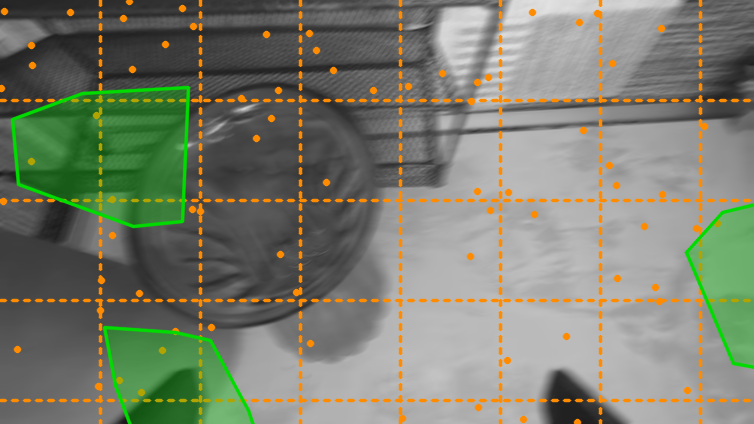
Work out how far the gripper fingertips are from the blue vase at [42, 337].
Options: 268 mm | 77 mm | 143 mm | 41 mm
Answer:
143 mm
